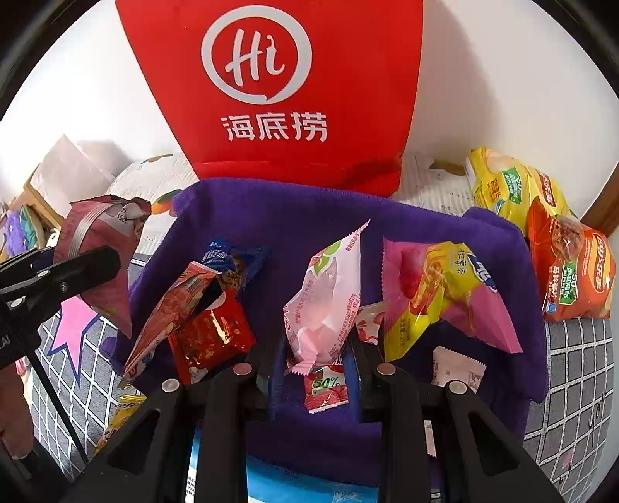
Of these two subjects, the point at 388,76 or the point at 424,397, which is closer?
the point at 424,397

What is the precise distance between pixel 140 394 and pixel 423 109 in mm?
425

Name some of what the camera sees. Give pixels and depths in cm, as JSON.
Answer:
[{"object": "cloth", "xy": [279, 217], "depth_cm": 21.3}, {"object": "red bag", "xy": [279, 93], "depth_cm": 13.9}, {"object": "pale pink snack packet", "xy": [329, 302], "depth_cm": 9.6}]

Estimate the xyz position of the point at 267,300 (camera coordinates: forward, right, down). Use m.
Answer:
(0.186, -0.037, 0.030)

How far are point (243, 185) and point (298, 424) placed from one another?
0.210 metres

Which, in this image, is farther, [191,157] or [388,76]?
[191,157]

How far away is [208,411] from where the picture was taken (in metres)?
0.055

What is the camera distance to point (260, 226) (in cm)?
21.5

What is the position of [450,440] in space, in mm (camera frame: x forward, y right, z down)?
(46, 40, 52)

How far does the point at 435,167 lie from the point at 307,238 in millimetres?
201

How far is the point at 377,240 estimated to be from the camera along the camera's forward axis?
0.197m

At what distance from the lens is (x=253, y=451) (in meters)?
0.126

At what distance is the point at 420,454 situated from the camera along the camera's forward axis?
0.040 metres

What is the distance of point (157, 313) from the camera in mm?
149

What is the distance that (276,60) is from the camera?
0.114m

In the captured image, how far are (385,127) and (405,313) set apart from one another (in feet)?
0.443

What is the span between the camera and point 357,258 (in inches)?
3.85

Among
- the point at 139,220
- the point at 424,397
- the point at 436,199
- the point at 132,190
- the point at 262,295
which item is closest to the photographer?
the point at 424,397
